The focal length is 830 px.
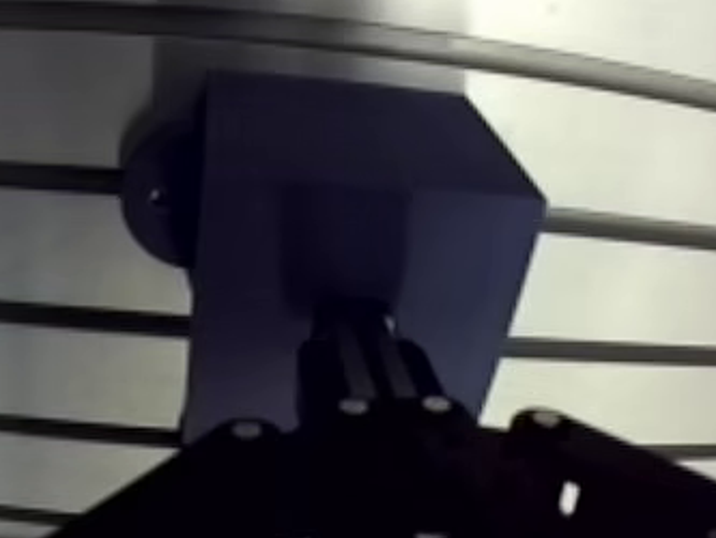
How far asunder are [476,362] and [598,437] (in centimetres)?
6.4

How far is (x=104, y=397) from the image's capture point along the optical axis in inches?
10.78

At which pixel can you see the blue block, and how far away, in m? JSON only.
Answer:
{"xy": [358, 179], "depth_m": 0.171}

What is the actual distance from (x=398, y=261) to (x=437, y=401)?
45 mm

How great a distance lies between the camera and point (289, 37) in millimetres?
225

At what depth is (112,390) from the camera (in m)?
0.273

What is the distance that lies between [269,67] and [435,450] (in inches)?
5.23

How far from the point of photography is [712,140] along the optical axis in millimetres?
256

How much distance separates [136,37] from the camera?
214 millimetres

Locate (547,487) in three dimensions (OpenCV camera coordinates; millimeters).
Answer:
(29, 32, 117)

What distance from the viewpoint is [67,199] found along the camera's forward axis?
9.25 inches

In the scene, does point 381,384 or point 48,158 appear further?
point 48,158

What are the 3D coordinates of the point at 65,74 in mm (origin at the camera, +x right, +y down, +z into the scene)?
(-80, -55, 216)

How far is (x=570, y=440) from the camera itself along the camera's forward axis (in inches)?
5.21

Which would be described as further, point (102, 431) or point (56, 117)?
point (102, 431)

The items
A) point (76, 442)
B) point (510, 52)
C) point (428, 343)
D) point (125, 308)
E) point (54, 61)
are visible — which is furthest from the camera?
point (76, 442)

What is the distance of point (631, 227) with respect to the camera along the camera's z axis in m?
0.274

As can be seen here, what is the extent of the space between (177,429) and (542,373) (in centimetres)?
13.5
